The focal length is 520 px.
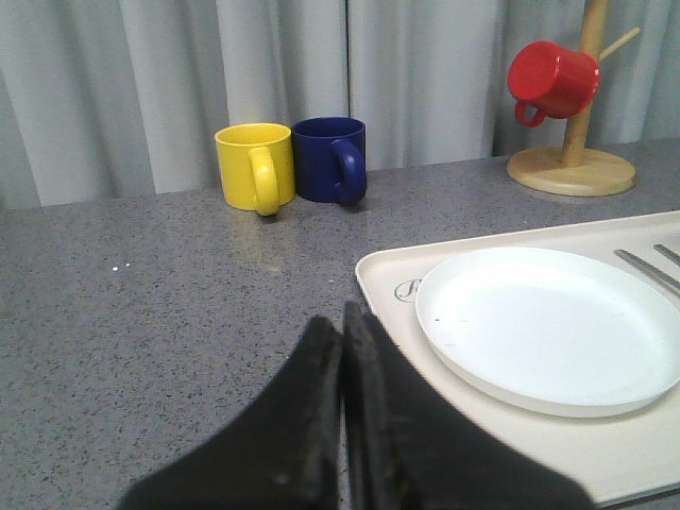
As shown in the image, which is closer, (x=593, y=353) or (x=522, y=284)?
(x=593, y=353)

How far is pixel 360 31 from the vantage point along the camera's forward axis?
0.619m

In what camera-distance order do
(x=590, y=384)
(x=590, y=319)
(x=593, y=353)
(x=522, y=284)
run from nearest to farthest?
(x=590, y=384)
(x=593, y=353)
(x=590, y=319)
(x=522, y=284)

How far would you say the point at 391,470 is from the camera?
0.069 meters

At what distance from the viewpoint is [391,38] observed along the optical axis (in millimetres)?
645

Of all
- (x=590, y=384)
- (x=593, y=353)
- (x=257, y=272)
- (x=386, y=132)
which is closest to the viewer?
(x=590, y=384)

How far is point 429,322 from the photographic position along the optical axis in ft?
1.316

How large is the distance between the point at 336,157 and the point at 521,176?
0.776 feet

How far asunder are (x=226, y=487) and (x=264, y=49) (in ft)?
2.043

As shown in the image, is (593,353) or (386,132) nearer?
(593,353)

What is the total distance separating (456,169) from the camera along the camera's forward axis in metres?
0.702

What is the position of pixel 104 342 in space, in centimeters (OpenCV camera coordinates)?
(-18.2, 8.6, 40.5)

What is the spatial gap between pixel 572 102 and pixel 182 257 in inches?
17.39

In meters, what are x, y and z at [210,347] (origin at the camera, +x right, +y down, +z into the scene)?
(-0.098, 0.088, 0.393)

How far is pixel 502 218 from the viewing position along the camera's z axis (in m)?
0.564

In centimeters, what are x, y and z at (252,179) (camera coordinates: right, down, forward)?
(-10.0, -5.9, 58.6)

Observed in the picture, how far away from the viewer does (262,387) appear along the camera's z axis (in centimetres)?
35.2

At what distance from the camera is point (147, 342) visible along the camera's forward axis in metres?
0.402

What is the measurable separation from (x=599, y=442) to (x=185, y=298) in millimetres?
328

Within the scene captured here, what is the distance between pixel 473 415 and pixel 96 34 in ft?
1.891

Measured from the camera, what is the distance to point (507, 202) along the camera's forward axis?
0.598 meters

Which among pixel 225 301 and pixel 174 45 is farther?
pixel 174 45
